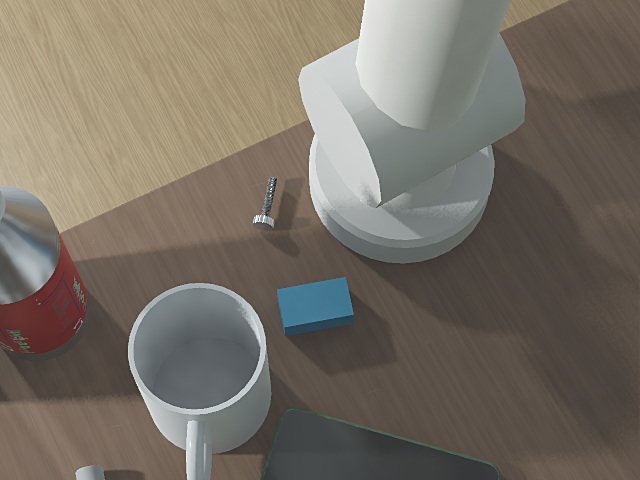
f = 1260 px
depth at the block at pixel (315, 306) (mm) = 818
more distant of the mug at pixel (201, 370) / the spot at pixel (449, 16) = mug at pixel (201, 370)
the bolt at pixel (264, 217) depth (from camera) (mm) = 846
closer to viewer the spot at pixel (333, 198) vs the spot at pixel (206, 105) = spot at pixel (333, 198)
the spot at pixel (433, 229) camera distance (mm) = 821
proximity winner the spot at pixel (232, 49) vs the spot at pixel (547, 268) = spot at pixel (547, 268)
camera depth of the spot at pixel (58, 339) (mm) = 799
